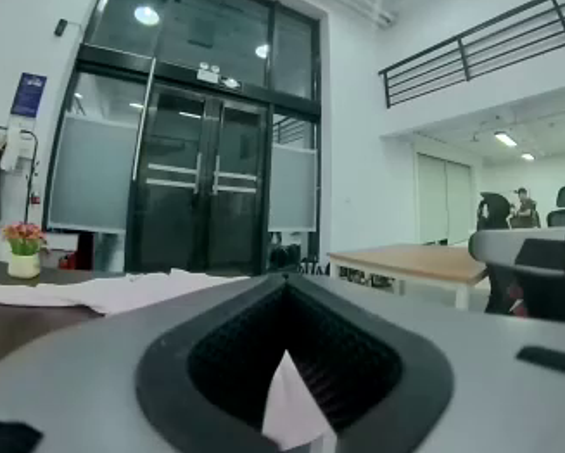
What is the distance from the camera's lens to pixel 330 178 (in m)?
3.718

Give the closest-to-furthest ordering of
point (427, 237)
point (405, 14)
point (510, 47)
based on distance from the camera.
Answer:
point (510, 47)
point (405, 14)
point (427, 237)

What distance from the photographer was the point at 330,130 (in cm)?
364.5

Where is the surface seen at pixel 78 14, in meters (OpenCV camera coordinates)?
(-2.293, -2.114, 1.760)

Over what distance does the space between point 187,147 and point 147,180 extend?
60.8 centimetres

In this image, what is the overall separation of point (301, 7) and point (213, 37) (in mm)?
1754

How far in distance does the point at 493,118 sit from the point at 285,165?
3512 mm

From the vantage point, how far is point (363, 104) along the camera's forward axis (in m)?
3.937

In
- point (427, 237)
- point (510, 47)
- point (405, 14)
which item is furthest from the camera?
point (427, 237)

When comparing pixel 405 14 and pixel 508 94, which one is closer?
pixel 508 94

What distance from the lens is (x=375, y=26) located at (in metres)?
4.000

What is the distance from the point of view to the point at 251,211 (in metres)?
3.443

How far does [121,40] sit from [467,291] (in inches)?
158.22

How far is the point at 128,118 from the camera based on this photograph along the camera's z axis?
2.573 m

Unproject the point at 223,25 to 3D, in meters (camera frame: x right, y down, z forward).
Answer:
(-0.877, -2.845, 2.954)

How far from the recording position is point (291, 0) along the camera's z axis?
10.512ft

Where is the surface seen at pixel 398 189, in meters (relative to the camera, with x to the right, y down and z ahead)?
(2.083, -0.592, 4.490)

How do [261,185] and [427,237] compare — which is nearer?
[261,185]

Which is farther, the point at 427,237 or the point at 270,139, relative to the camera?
the point at 427,237

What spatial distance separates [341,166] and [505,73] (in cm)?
264.2

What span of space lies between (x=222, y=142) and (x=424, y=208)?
423.2 cm

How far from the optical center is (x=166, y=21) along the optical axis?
8.382 ft

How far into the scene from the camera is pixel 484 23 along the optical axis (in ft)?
7.832
